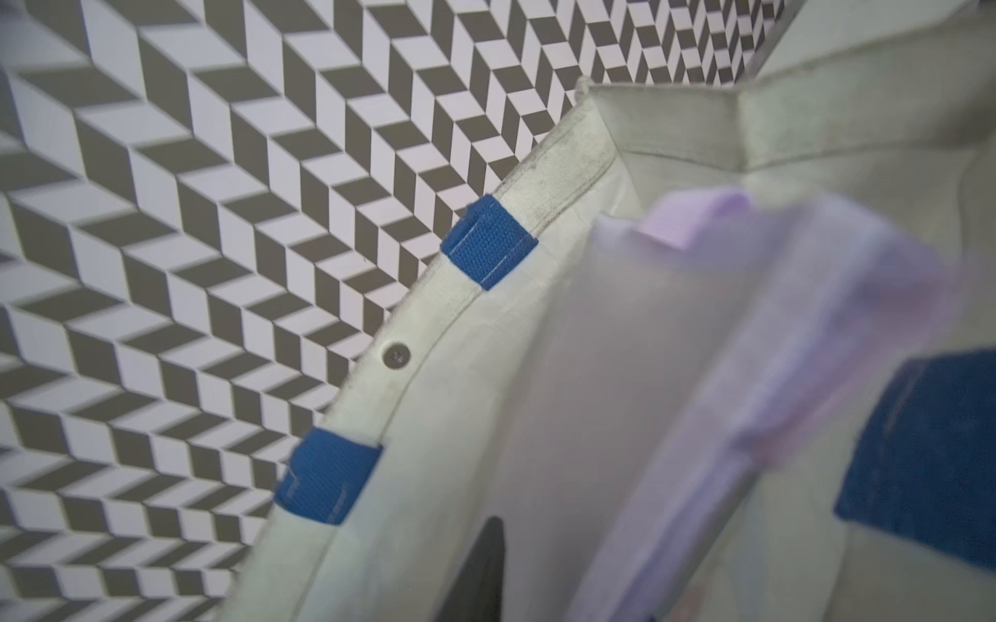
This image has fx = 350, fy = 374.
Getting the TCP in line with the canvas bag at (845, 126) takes 0.09m right and 0.09m up.
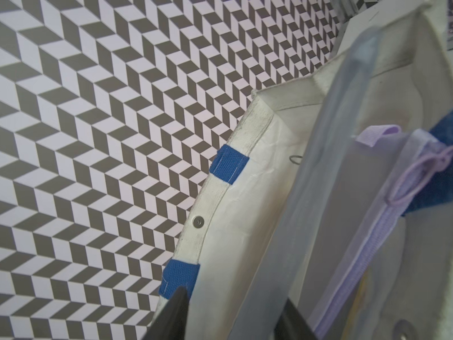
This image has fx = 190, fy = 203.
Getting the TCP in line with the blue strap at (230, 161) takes 0.02m right and 0.00m up.
